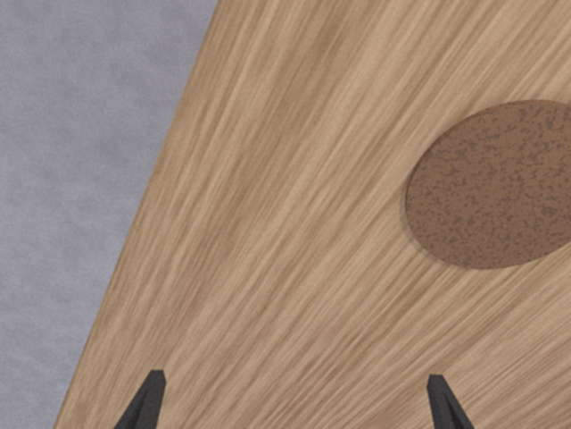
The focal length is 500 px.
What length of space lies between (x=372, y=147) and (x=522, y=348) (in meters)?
0.19

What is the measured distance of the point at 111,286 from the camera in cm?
30.7

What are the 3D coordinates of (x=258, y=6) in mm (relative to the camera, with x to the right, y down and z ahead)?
(-11, -86, 205)

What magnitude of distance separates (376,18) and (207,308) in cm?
20.1

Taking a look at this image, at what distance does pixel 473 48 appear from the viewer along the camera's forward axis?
21.4 centimetres

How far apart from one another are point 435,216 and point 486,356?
138 mm

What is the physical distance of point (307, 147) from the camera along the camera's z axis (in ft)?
0.80

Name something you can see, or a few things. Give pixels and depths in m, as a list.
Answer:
- coaster (495, 187): 0.252 m

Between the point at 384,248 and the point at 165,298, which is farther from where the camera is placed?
the point at 165,298

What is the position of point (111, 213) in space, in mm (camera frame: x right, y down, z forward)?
(-468, -4, 1337)

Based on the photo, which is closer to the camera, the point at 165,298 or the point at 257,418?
the point at 165,298

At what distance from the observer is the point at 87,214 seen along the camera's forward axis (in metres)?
1.34

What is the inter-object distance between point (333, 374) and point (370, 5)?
254 mm

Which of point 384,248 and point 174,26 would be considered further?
point 174,26

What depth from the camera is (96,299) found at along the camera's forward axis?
60.93 inches

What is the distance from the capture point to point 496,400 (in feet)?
1.23

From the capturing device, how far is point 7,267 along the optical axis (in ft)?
4.82

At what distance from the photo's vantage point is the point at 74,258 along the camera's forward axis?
144.2cm
